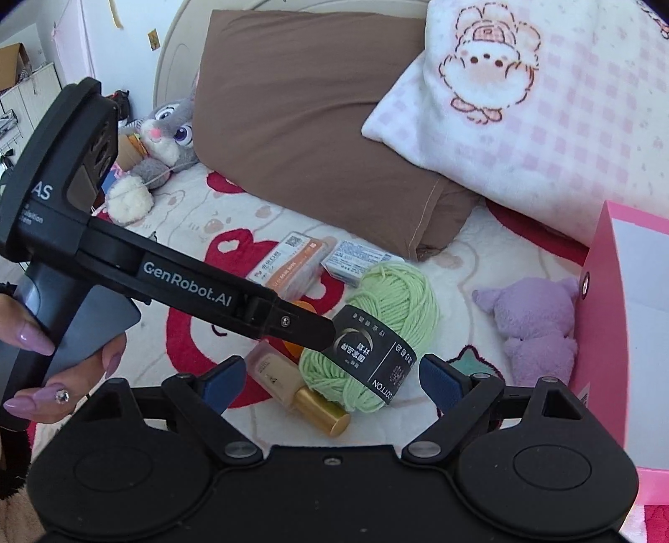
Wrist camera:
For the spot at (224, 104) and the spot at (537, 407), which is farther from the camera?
spot at (224, 104)

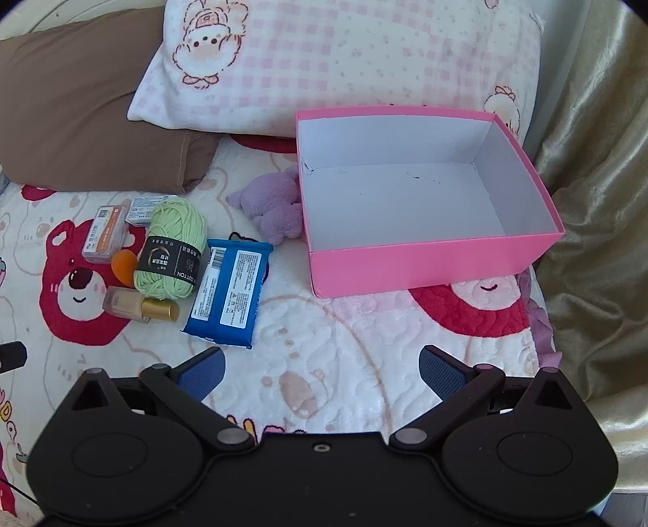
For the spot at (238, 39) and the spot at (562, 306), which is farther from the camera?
spot at (562, 306)

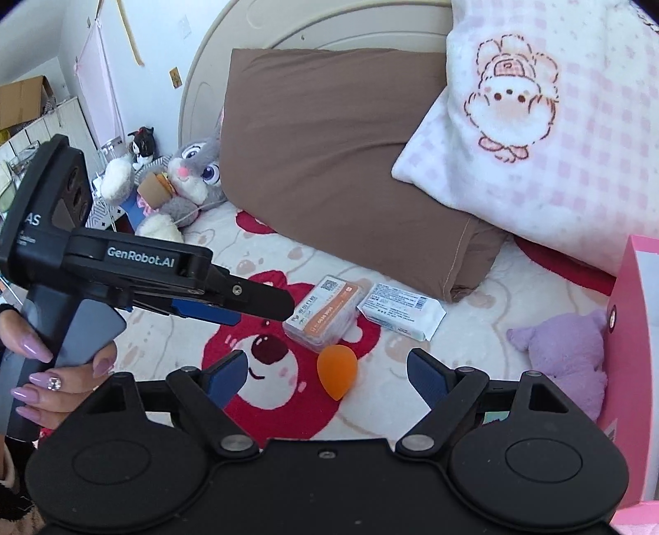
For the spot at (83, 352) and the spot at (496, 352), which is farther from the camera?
spot at (496, 352)

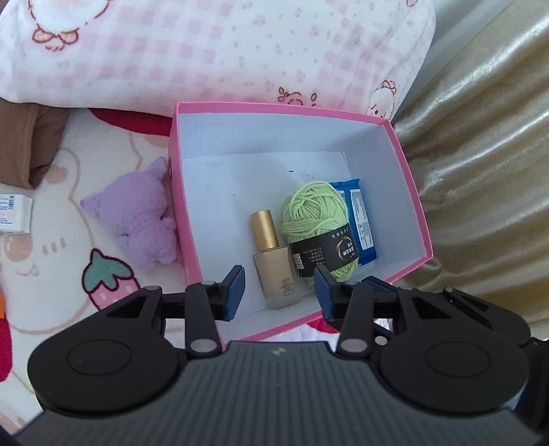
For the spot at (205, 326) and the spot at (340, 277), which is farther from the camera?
spot at (340, 277)

